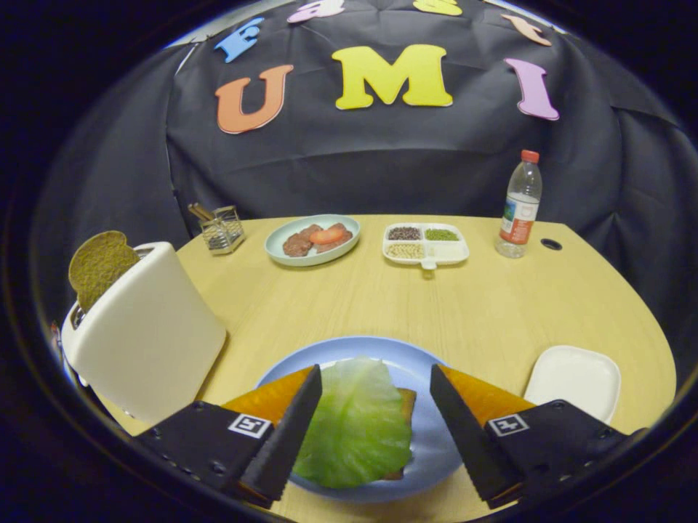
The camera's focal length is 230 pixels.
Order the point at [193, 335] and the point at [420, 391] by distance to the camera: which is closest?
The point at [420, 391]
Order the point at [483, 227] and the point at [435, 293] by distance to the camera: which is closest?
The point at [435, 293]
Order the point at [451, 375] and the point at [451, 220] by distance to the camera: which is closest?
The point at [451, 375]
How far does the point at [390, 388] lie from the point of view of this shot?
18 cm
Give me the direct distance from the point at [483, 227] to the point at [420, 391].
49 cm
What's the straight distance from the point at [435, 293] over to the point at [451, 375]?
23 cm
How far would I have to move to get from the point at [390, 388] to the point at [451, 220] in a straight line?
52 cm
